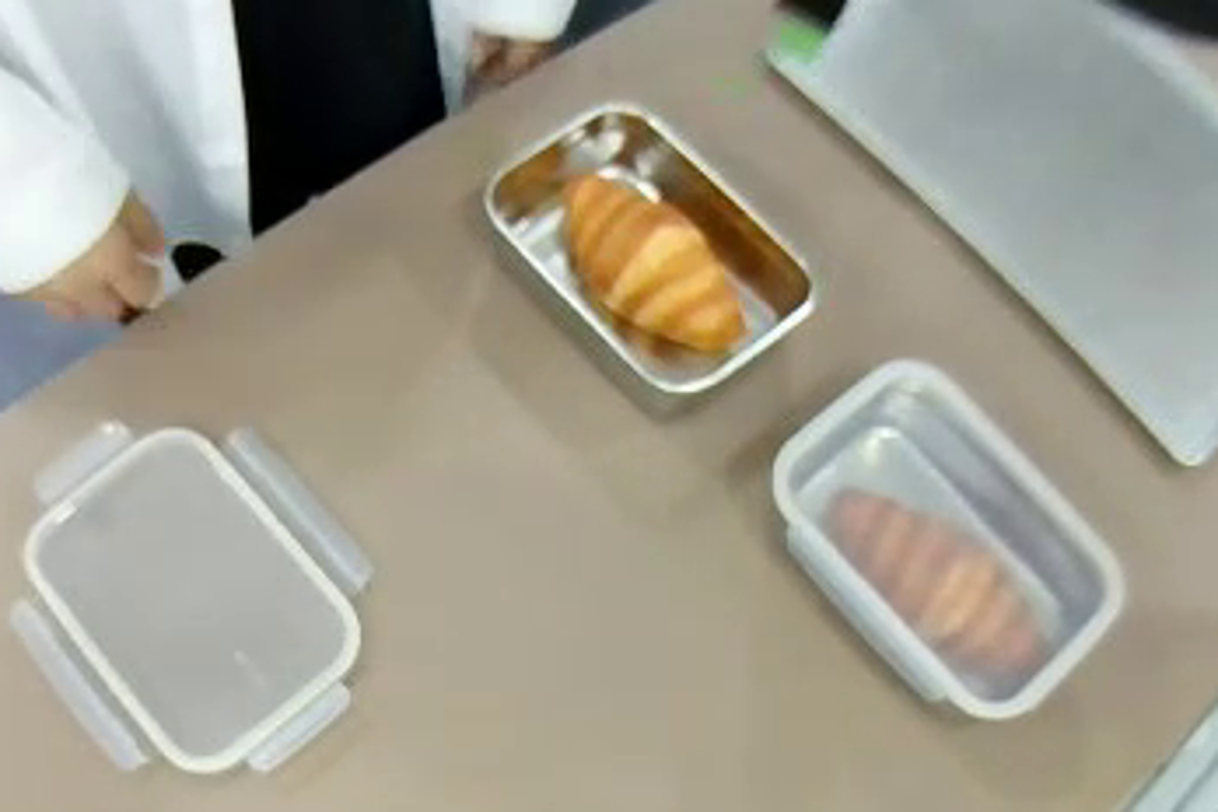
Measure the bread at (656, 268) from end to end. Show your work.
Real size ≈ 12.0 cm
Opposite edges: (566, 223), (744, 312)
Apparent size = √((744 − 566)² + (312 − 223)²) = 199 px
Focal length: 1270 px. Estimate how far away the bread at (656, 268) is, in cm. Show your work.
Distance from the camera = focal length × real size / apparent size = 1270 × 12.0 / 199 = 76.6 cm
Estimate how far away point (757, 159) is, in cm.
79.5
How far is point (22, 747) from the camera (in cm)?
66.7
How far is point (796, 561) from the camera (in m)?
0.71
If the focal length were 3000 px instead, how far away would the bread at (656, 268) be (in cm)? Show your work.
Distance from the camera = focal length × real size / apparent size = 3000 × 12.0 / 199 = 180.9 cm
